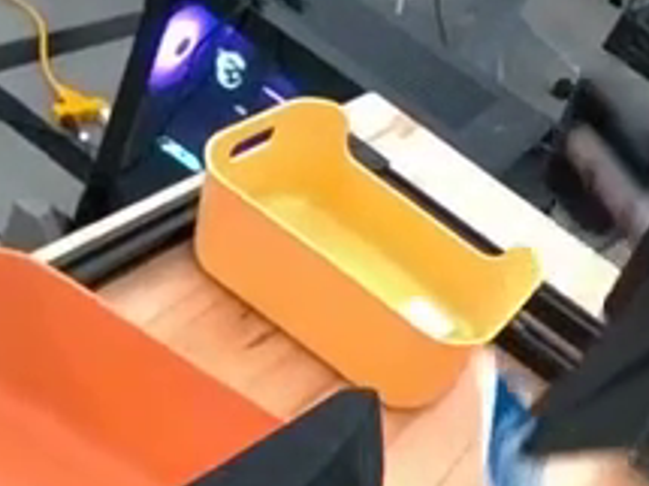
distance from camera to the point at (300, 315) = 0.591 meters
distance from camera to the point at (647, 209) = 0.297 meters
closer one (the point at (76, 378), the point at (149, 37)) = The point at (76, 378)
